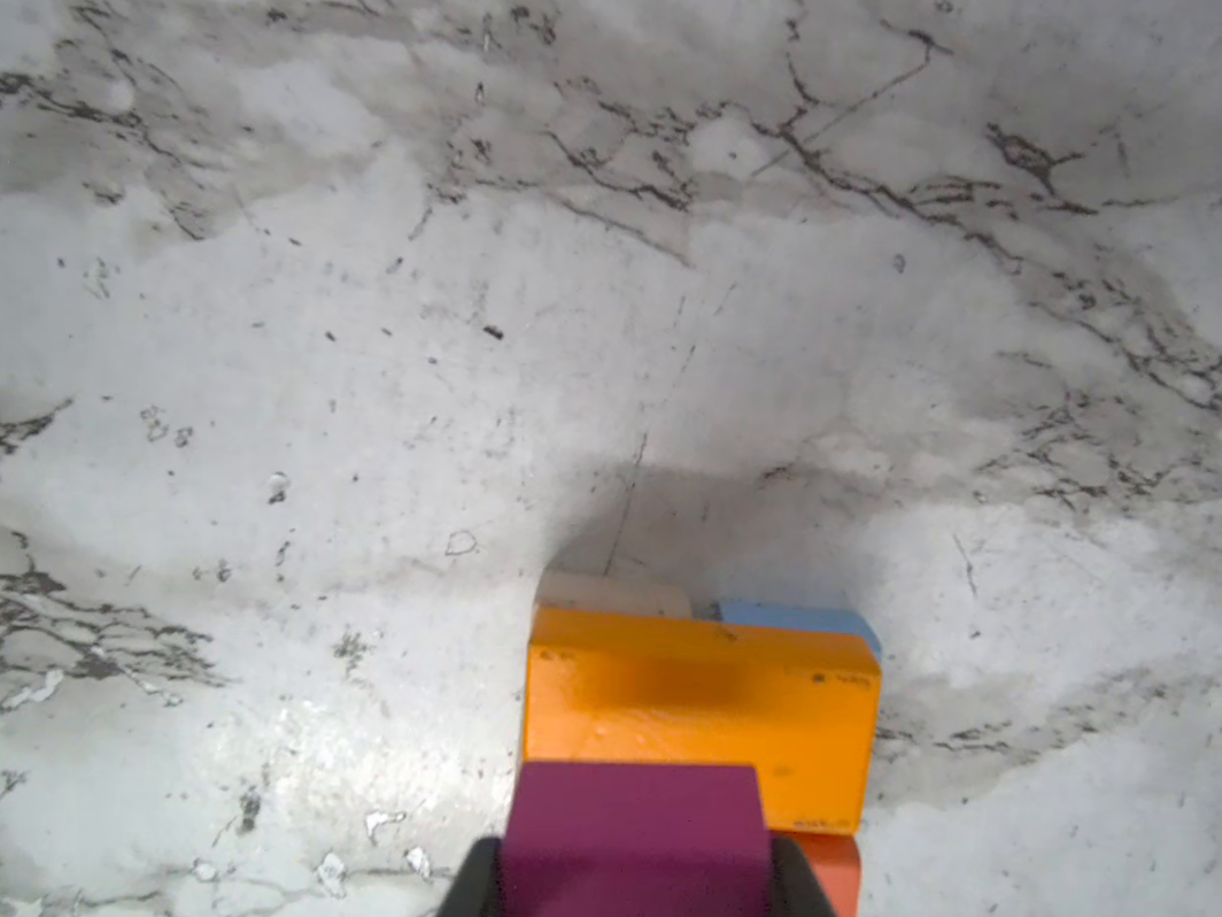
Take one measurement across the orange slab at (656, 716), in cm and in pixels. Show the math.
Physical span ~ 5.7 cm
Edge pixels: (526, 703), (872, 739)
Span in the image = sqrt((872 - 526)**2 + (739 - 703)**2) = 348 px
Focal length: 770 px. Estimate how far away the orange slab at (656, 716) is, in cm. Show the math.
Distance = focal length * physical span / span in the image = 770 * 5.7 / 348 = 12.6 cm
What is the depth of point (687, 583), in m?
0.15
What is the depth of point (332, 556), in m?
0.15
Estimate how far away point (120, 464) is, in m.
0.15
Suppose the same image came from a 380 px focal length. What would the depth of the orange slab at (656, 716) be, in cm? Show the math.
Distance = focal length * physical span / span in the image = 380 * 5.7 / 348 = 6.2 cm
